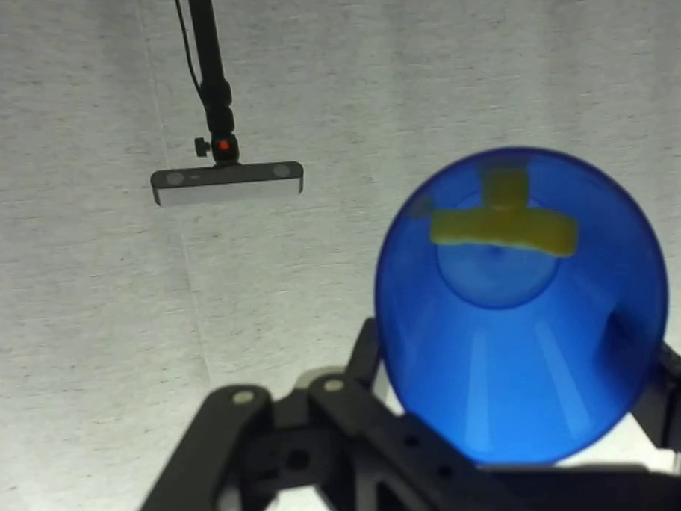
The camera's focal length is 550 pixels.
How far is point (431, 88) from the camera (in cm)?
114.9
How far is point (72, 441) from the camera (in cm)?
111.4
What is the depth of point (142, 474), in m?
1.152
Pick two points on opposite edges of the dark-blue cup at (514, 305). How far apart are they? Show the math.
Actual size ≈ 6.9 cm
Edge pixels: (375, 305), (667, 305)
Apparent size = 667 - 375 = 292 px
